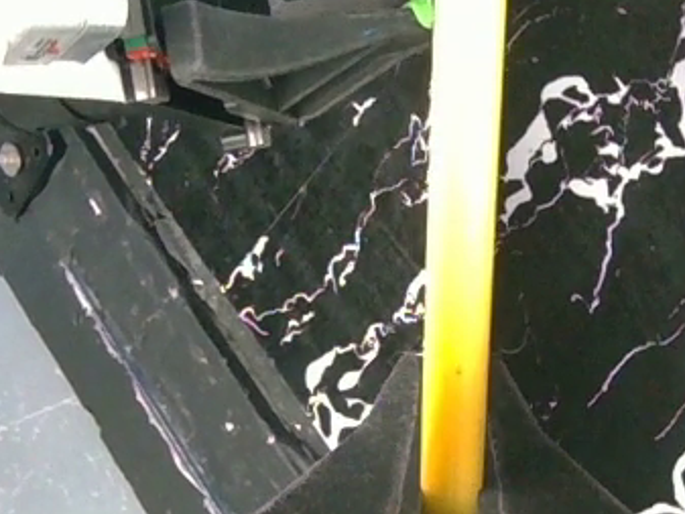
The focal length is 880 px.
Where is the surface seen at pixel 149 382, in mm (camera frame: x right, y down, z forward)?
(-107, 72, 519)

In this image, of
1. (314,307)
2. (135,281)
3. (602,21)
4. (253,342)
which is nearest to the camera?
(602,21)

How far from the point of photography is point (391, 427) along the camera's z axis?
10.7 centimetres

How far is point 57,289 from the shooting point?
0.56 metres

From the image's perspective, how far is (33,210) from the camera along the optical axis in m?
0.56

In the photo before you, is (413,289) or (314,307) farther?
(314,307)

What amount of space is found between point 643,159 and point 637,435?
10.8cm

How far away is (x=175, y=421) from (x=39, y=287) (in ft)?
0.43

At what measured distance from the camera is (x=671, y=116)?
30.5 cm

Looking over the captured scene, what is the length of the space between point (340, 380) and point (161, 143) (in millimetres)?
160

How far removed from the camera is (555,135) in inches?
13.20

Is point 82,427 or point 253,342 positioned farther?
point 82,427

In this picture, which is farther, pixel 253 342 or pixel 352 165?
pixel 253 342

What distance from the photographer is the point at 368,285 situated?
406mm

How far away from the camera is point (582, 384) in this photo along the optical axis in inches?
13.59

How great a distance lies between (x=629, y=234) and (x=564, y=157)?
0.129 feet

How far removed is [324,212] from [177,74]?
165mm

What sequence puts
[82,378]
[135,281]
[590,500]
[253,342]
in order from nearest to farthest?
[590,500], [253,342], [135,281], [82,378]

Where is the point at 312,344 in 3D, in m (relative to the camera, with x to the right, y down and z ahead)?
(-0.013, 0.042, 0.434)

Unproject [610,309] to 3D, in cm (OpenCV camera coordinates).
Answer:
(10.4, 2.1, 33.2)

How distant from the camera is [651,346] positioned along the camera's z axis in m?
0.32

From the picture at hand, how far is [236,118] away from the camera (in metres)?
0.33

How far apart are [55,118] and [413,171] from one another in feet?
0.47
